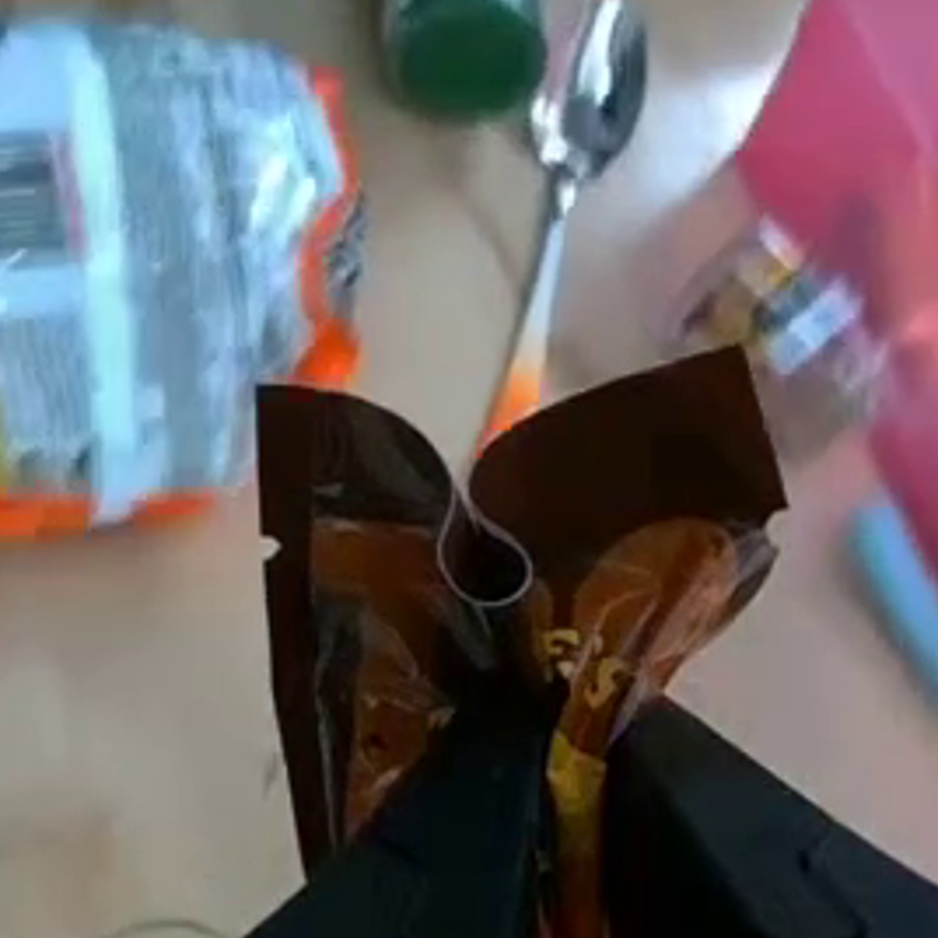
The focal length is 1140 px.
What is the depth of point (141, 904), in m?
0.219
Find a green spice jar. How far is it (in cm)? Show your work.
Position in the image: (456, 29)
Edges: (383, 24), (544, 24)
Apparent size = 544 - 383 = 161 px
Physical size ≈ 4.3 cm
Depth = focal length · physical size / apparent size = 1140 · 4.3 / 161 = 30.4 cm
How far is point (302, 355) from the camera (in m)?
0.233
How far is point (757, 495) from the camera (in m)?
0.105
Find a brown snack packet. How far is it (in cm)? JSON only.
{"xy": [558, 579], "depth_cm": 10.5}
